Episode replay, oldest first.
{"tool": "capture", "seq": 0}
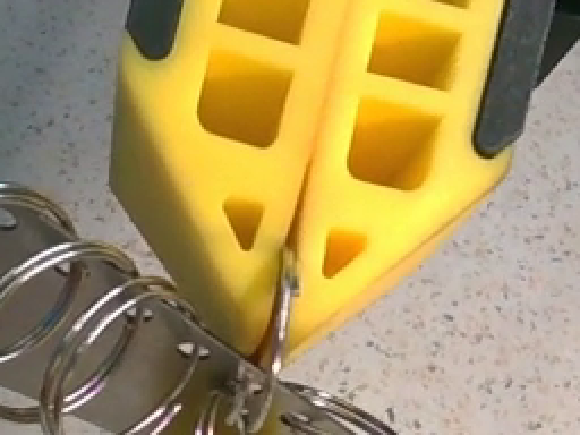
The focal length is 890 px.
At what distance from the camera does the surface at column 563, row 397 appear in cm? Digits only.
32
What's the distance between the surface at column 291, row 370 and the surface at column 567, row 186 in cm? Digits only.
16
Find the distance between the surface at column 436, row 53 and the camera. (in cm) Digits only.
11
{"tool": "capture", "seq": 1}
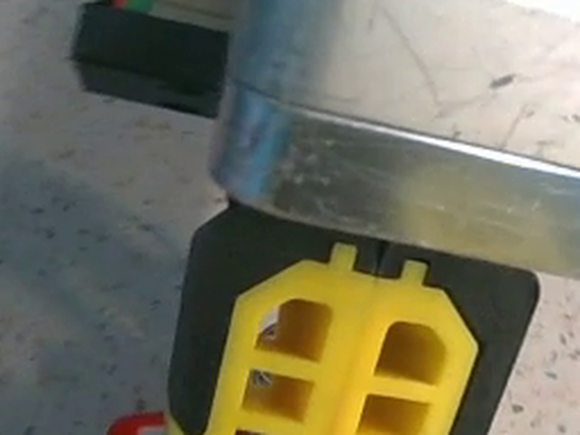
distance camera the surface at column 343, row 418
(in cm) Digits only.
14
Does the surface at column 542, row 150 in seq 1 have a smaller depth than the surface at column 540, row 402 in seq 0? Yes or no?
yes
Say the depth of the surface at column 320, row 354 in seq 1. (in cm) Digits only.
14
